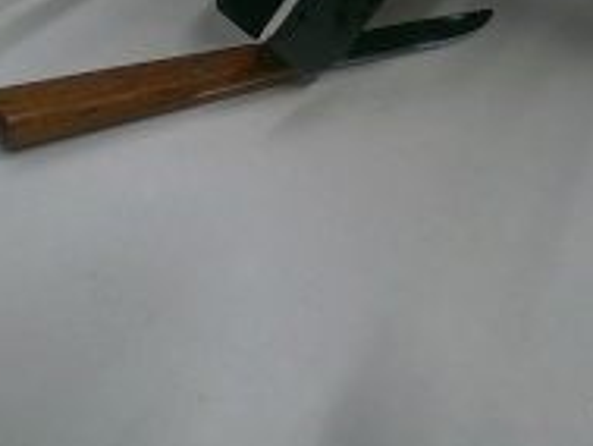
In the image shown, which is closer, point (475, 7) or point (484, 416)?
point (484, 416)

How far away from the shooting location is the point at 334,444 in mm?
146

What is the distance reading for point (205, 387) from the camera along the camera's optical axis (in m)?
0.15

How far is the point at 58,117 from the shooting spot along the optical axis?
0.584ft

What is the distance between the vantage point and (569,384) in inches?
6.88

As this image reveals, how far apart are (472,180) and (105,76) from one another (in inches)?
4.54

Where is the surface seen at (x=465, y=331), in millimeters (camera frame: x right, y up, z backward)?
(42, -27, -177)

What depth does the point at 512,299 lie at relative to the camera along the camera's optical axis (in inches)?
7.44

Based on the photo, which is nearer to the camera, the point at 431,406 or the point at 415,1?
the point at 431,406

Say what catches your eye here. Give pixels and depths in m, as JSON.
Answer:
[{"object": "knife", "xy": [127, 92], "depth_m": 0.190}]

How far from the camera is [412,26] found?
0.26 m

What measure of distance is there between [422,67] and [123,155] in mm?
121

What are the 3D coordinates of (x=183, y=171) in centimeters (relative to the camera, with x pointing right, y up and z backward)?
(-3.2, 1.4, -18.9)

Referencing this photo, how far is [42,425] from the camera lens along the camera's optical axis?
0.13 metres

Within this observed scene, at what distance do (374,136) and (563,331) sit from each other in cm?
7.9

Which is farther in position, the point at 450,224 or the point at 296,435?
the point at 450,224

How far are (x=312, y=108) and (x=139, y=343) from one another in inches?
4.12

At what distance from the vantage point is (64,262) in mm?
158
